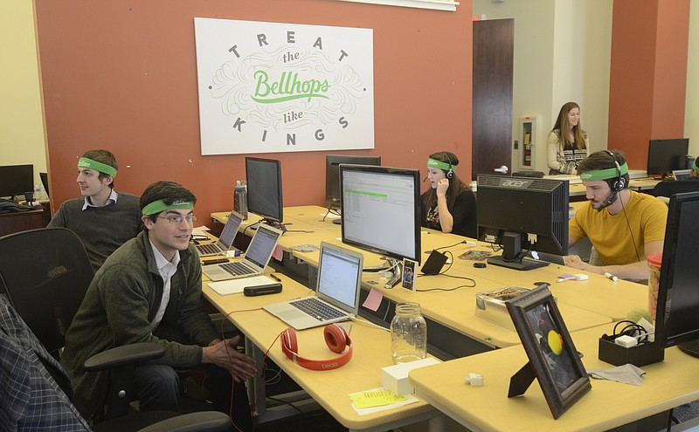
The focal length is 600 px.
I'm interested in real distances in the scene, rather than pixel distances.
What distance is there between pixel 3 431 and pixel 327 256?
1543 mm

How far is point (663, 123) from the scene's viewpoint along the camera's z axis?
23.5ft

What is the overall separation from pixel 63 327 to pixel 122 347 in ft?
1.70

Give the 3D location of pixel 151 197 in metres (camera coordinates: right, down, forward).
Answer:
(-0.82, -0.08, 2.46)

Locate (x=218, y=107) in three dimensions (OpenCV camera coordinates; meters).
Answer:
(-1.01, -0.83, 4.61)

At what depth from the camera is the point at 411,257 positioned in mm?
2361

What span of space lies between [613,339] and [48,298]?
6.75 ft

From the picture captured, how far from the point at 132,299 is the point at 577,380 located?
163 cm

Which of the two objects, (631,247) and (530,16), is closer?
(631,247)

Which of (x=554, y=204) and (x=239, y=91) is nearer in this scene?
(x=554, y=204)

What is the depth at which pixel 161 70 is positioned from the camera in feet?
14.5

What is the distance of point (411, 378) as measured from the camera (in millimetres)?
1576

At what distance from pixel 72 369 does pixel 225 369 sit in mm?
590

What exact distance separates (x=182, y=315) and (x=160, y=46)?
2.49 meters

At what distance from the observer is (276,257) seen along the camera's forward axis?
341 cm

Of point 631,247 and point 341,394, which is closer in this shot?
point 341,394

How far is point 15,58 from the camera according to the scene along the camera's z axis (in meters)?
6.79

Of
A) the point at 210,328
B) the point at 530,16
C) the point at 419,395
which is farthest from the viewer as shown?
the point at 530,16

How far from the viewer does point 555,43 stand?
7.22 m

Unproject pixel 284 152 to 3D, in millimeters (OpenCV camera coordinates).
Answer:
(-536, -525, 4922)

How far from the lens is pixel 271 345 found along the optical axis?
6.67ft

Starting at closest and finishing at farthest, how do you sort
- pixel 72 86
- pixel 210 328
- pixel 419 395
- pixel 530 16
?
pixel 419 395, pixel 210 328, pixel 72 86, pixel 530 16

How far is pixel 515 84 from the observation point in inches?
302
